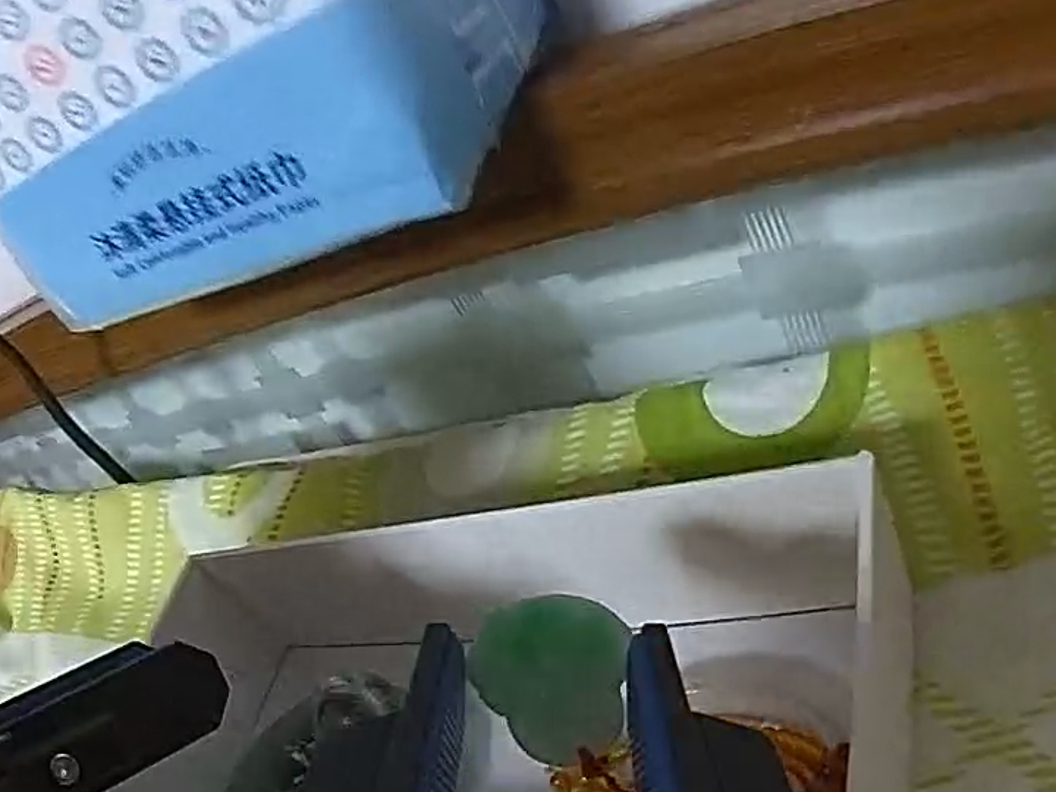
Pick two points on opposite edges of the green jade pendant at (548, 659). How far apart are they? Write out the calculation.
True size ≈ 2.5 cm
Edges: (540, 764), (554, 594)
Size in the image = √((554 − 540)² + (764 − 594)²) = 171 px
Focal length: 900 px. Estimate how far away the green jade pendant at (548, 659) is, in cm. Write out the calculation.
Depth = focal length × true size ÷ size in the image = 900 × 2.5 ÷ 171 = 13.2 cm
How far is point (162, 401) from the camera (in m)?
0.390
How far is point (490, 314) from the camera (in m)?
0.297
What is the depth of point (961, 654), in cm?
16.2
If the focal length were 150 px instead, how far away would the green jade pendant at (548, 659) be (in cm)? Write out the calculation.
Depth = focal length × true size ÷ size in the image = 150 × 2.5 ÷ 171 = 2.2 cm
